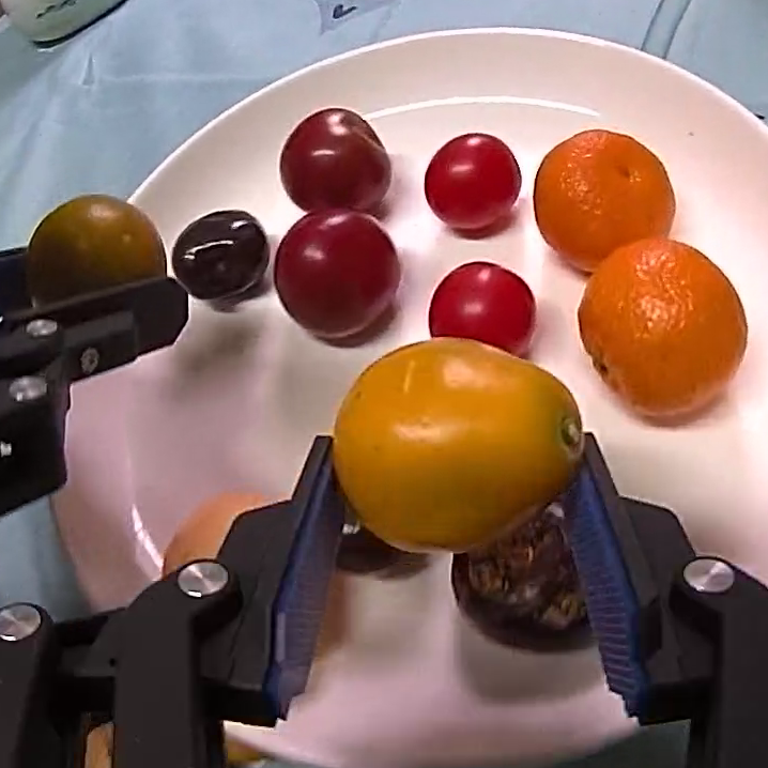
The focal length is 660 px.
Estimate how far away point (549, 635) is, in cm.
13.6
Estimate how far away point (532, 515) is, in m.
0.10
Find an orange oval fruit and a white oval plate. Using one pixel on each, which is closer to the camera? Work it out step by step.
Orange oval fruit: at (660, 319), depth ≈ 15.2 cm
White oval plate: at (227, 411), depth ≈ 20.5 cm
Compare the depths: 15.2 < 20.5
Answer: orange oval fruit
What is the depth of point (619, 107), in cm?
23.2
